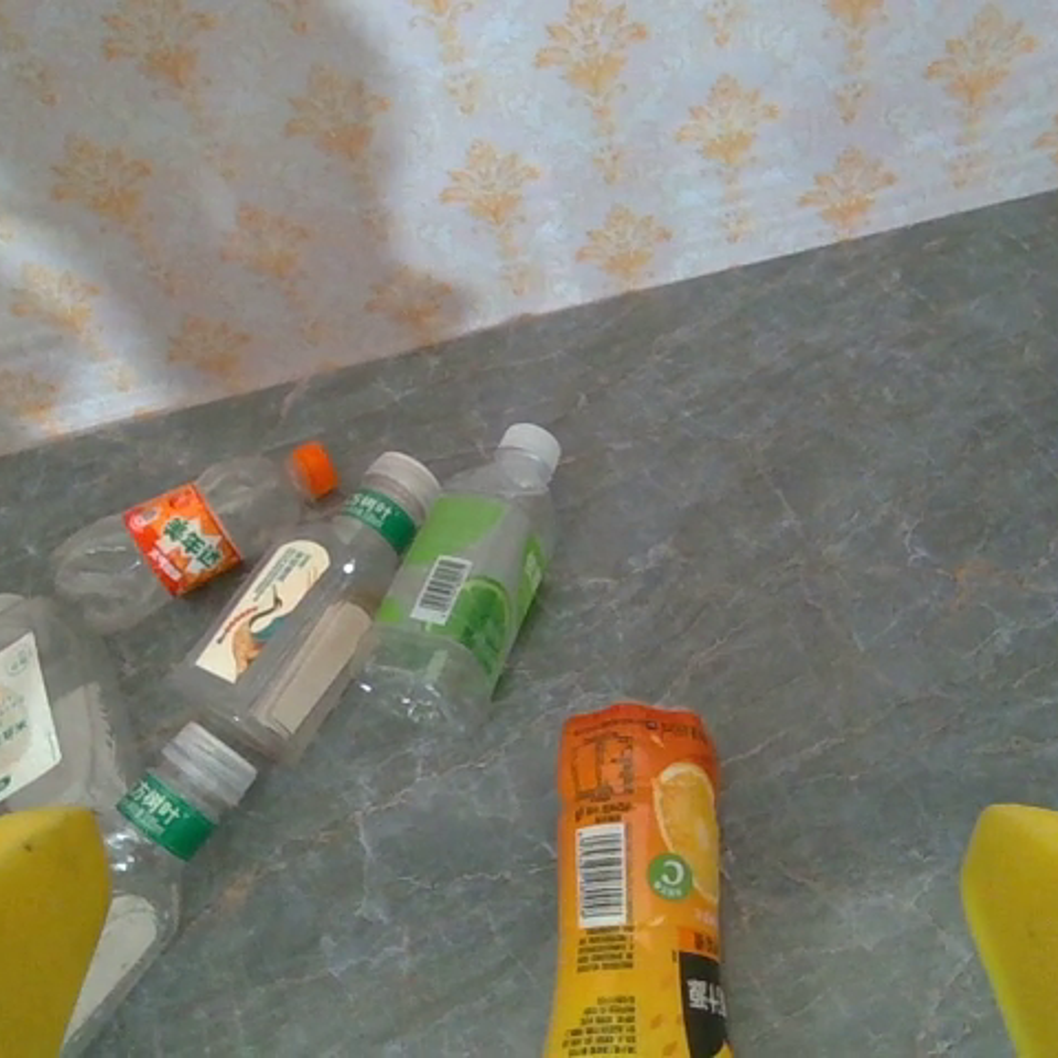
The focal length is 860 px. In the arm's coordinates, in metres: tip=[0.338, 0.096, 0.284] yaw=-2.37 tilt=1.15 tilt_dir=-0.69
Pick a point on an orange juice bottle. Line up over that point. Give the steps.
Orange juice bottle: pixel (638, 882)
Spot straight below the gripper: below the picture
Gap right in the picture ≈ -0.016 m
Gap up in the picture ≈ 0.058 m
Picture right, in the arm's axes = (cos(yaw), sin(yaw)) = (cos(-2.37), sin(-2.37)) = (-0.717, -0.697)
Picture up, in the arm's axes = (-sin(yaw), cos(yaw)) = (0.697, -0.717)
Move = gap right · picture right + gap up · picture up = -0.016 · (-0.717, -0.697) + 0.058 · (0.697, -0.717) = (0.052, -0.030) m
New position = tip + move = (0.338, 0.096) + (0.052, -0.030) = (0.390, 0.066) m
Distance to move = √(0.052² + (-0.030)²) = 0.060 m
Already lined up (within 0.02 m)? 0.060 ≥ 0.02, so no
